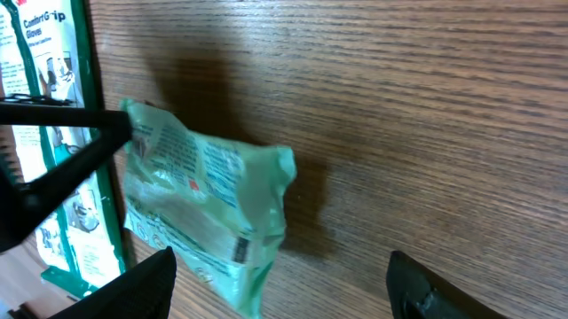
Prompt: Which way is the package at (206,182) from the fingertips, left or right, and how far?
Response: 33 mm left

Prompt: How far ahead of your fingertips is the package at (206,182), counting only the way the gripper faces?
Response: ~40 mm

